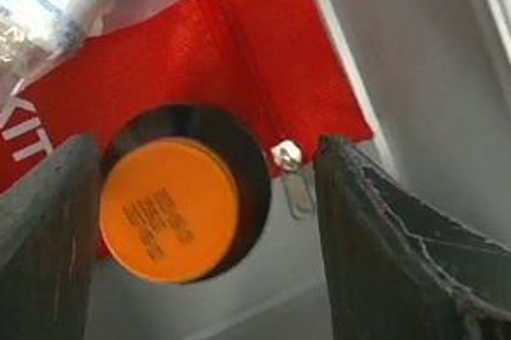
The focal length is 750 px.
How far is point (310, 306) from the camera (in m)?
0.262
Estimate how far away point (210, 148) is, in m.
0.155
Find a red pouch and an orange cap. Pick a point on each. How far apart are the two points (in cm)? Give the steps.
Red pouch: pixel (231, 52), depth ≈ 24.4 cm
Orange cap: pixel (170, 193), depth ≈ 15.3 cm
Offset across the image ≈ 3.3 cm
Depth offset = 24.4 − 15.3 = 9.1 cm
Total distance = √(offset across the image² + depth offset²) = √(3.3² + 9.1²) = 9.7 cm
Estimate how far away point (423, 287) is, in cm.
7.6
